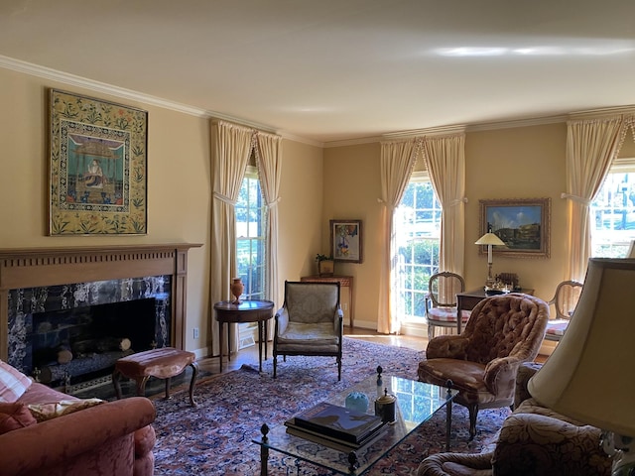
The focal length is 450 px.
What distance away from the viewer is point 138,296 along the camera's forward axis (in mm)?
4500

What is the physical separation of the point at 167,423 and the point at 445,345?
231 cm

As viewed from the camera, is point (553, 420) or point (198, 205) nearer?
point (553, 420)

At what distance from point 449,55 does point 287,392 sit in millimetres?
3165

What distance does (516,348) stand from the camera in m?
3.35

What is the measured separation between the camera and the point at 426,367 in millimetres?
3549

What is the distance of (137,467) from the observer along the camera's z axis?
7.45 feet

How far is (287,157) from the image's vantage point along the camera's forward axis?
654 centimetres

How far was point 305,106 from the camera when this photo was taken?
499 cm

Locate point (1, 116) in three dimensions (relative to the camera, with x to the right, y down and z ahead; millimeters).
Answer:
(-2522, -970, 3611)

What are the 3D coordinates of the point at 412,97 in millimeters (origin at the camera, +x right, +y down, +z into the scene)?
(966, -1431, 4613)

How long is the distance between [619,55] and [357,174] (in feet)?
12.8

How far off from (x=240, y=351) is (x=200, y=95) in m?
3.03

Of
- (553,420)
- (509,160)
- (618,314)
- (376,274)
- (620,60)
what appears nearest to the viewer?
(618,314)

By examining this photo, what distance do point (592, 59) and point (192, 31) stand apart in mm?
2993

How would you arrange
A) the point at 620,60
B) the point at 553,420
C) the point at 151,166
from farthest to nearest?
the point at 151,166 → the point at 620,60 → the point at 553,420

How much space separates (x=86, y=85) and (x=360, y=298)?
4584 mm

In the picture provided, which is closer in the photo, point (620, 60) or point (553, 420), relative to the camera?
point (553, 420)

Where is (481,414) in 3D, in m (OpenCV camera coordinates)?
(1.36, 1.45, 3.74)

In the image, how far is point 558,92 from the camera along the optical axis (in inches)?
173

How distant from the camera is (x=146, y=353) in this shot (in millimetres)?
3738

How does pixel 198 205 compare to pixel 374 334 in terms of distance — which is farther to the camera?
pixel 374 334

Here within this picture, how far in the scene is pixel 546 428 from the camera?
167 centimetres
